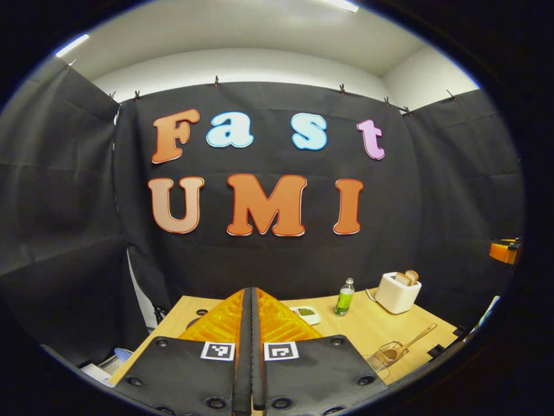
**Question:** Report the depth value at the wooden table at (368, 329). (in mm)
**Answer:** 505

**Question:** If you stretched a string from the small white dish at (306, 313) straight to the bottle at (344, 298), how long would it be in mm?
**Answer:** 184

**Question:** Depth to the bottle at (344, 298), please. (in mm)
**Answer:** 632

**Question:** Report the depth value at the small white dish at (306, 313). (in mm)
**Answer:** 678

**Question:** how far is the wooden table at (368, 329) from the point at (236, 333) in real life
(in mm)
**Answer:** 741

